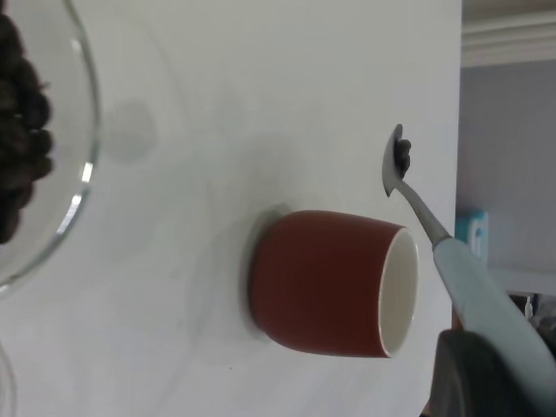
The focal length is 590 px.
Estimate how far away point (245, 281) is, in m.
0.374
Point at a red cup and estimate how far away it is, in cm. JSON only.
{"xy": [333, 282], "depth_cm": 33.8}
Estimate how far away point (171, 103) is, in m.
0.302
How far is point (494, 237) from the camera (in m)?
1.620
